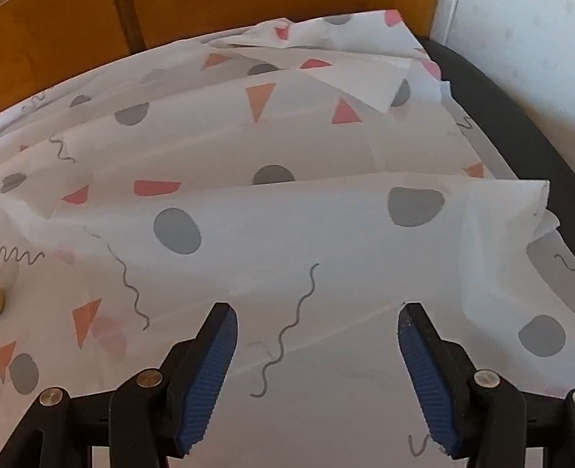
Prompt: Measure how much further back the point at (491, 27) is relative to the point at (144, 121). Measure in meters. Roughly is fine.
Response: Approx. 0.07 metres

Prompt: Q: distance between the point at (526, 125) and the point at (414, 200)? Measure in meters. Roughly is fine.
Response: Approx. 0.23 metres

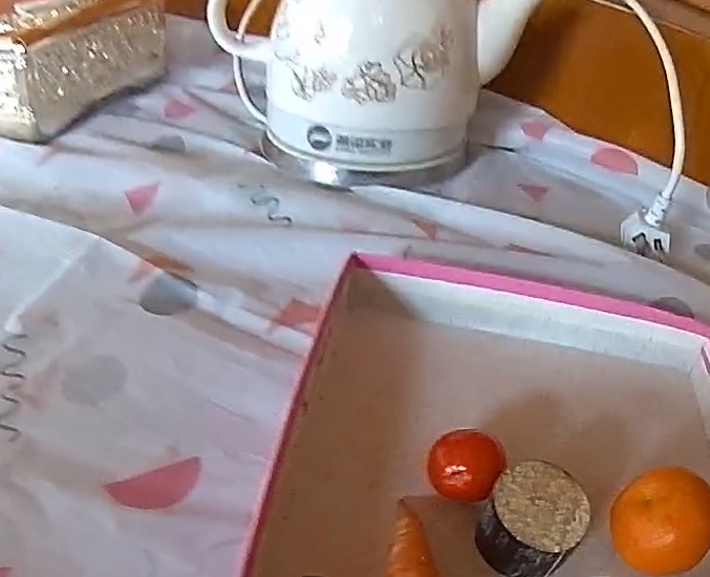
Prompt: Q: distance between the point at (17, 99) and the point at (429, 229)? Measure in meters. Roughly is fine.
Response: Approx. 0.35 metres

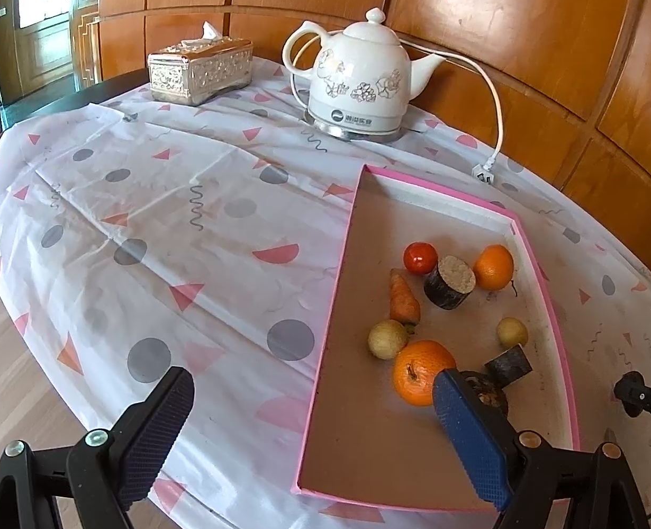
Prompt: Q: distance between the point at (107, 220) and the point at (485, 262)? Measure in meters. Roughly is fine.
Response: Approx. 0.34 metres

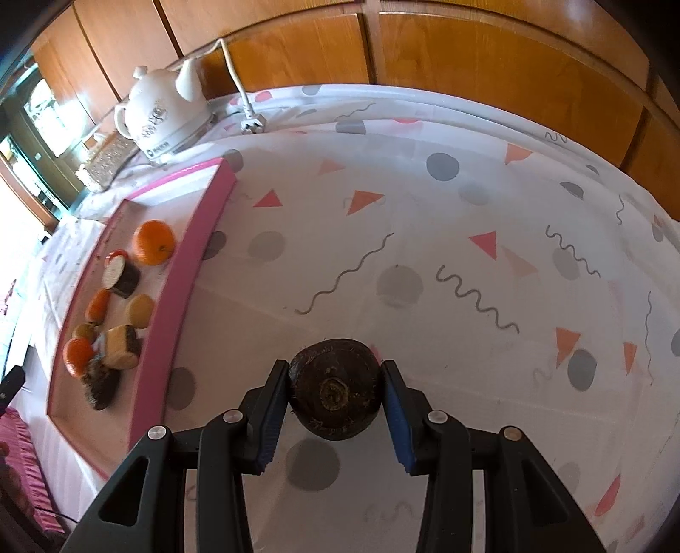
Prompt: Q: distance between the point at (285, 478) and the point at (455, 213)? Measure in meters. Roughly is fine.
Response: Approx. 0.21 metres

